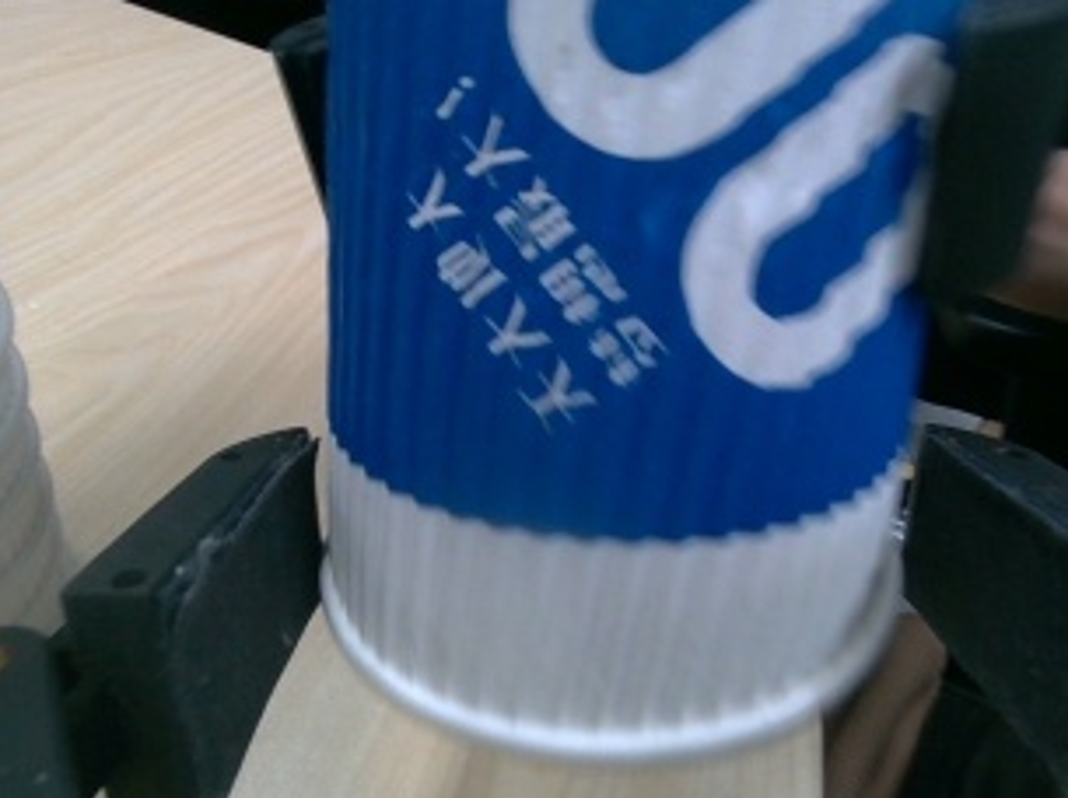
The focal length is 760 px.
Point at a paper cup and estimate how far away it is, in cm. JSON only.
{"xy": [625, 173], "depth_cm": 5.8}
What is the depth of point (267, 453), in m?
0.087
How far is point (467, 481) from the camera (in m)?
0.070
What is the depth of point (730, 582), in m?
0.071
